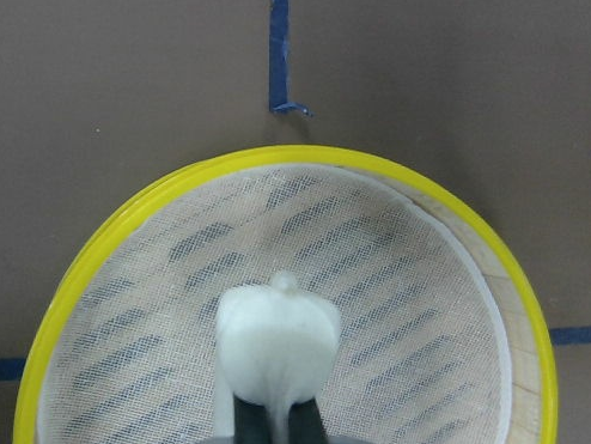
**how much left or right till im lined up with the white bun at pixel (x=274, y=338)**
1mm right

